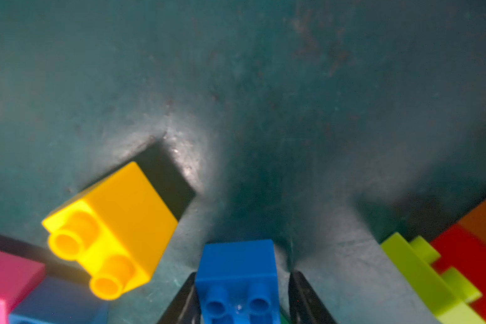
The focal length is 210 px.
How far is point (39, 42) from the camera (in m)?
0.074
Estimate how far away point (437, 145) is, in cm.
8.3
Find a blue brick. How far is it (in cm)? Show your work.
Location: (236, 276)
Endpoints: (199, 297), (278, 291)
Size in the image = sqrt((278 - 199)^2 + (297 - 291)^2) = 79 px
Real size ≈ 3.0 cm
Depth = focal length * real size / size in the image = 210 * 3.0 / 79 = 8.0 cm
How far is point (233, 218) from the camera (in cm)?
9.5
